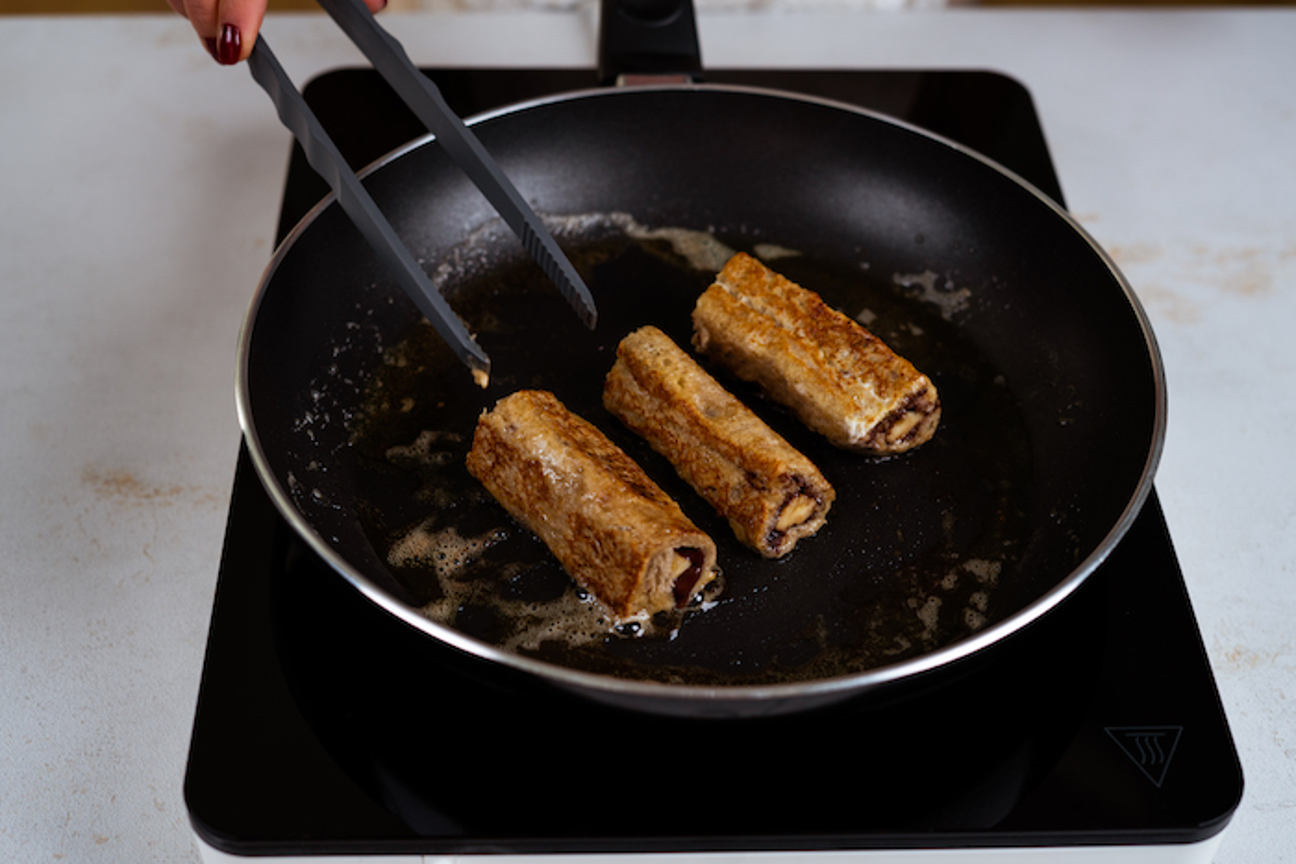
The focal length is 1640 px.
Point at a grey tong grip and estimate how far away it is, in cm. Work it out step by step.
Location: (363, 208)
Endpoints: (252, 49), (482, 374)
Span in pixels = √((482 − 252)² + (374 − 49)²) = 398 px
True span ≈ 12.1 cm
Distance from the camera = focal length × true span / span in pixels = 1640 × 12.1 / 398 = 49.9 cm
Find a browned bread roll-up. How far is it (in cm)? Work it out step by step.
Location: (591, 506)
Endpoints: (487, 411), (691, 598)
Span in pixels = √((691 − 487)² + (598 − 411)²) = 277 px
True span ≈ 8.8 cm
Distance from the camera = focal length × true span / span in pixels = 1640 × 8.8 / 277 = 52.1 cm
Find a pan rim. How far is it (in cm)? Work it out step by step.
Location: (695, 691)
Endpoints: (250, 446), (1146, 491)
Span in pixels = √((1146 − 250)² + (491 − 446)²) = 897 px
True span ≈ 24.1 cm
Distance from the camera = focal length × true span / span in pixels = 1640 × 24.1 / 897 = 44.1 cm
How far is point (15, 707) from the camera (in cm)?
50.7
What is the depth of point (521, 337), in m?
0.609
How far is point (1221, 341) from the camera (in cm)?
64.1
